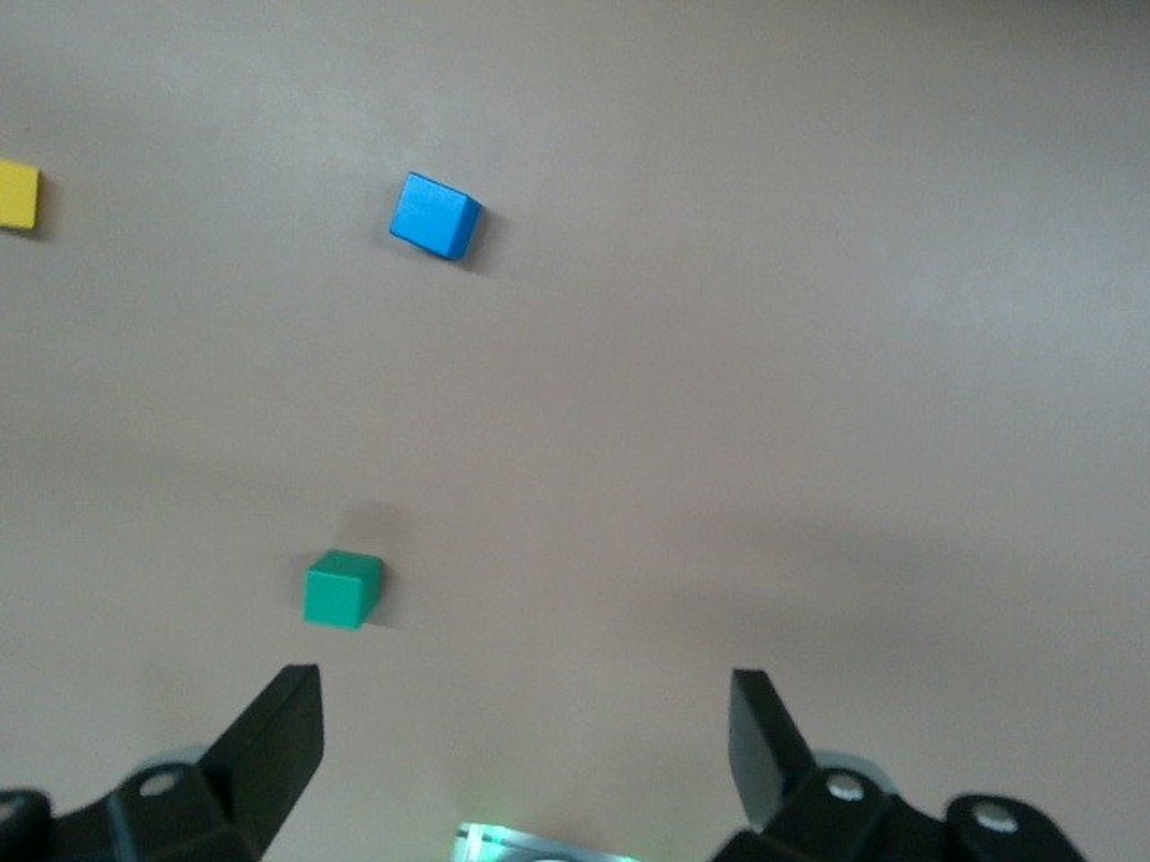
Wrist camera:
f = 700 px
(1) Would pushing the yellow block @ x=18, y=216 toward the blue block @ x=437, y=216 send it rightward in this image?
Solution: yes
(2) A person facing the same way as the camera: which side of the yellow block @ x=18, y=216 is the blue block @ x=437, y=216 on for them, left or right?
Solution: right
